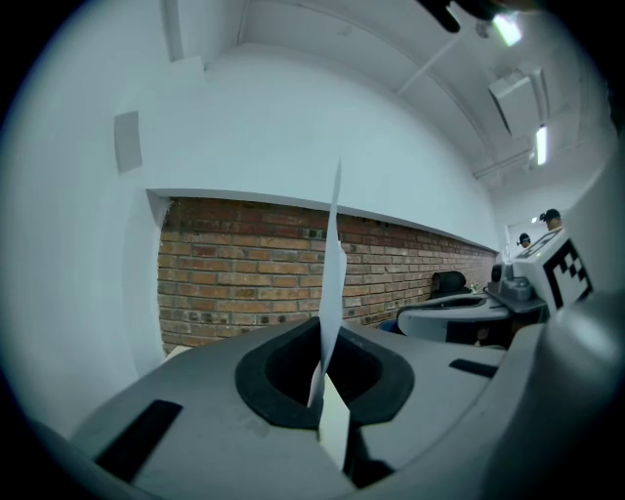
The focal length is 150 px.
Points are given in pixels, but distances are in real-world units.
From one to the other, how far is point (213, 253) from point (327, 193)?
0.564 meters

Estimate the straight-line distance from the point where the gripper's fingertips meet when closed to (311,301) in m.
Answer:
0.612

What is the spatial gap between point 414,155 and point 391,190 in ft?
1.874

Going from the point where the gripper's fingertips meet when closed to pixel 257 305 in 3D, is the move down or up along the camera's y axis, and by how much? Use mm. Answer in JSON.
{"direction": "down", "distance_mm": 198}

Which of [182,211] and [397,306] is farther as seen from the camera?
[397,306]

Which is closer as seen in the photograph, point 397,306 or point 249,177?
point 249,177

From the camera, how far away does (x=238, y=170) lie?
0.496 metres

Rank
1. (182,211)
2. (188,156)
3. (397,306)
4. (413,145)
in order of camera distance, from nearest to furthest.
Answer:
(188,156) < (182,211) < (397,306) < (413,145)

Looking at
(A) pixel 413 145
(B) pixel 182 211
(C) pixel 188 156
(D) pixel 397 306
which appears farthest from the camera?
(A) pixel 413 145

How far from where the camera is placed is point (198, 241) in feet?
1.822

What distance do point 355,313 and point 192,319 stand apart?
0.806 metres

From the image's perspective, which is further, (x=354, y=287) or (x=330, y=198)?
(x=354, y=287)

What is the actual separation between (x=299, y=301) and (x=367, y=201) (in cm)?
58.5

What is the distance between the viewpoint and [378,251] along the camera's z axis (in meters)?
0.854

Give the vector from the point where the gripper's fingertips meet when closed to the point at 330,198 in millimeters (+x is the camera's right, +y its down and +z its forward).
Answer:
(61, -271, 506)

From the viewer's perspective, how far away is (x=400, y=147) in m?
0.869

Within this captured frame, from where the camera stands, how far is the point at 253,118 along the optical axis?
0.529m

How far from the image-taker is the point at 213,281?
559 millimetres

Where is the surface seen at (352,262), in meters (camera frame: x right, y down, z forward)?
(0.203, 0.073, 0.785)

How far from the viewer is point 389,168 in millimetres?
777

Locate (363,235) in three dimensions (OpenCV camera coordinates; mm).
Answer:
(285, -76, 830)

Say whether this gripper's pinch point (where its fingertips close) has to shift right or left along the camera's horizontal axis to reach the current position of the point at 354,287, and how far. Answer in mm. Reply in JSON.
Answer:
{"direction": "right", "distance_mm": 206}

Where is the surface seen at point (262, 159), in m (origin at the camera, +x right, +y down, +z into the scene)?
(-0.214, -0.365, 0.530)

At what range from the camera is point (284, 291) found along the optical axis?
65.4cm

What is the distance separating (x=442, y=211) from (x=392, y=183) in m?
0.640

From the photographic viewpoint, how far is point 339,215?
79.2 cm

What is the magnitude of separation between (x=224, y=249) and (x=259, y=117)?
2.117ft
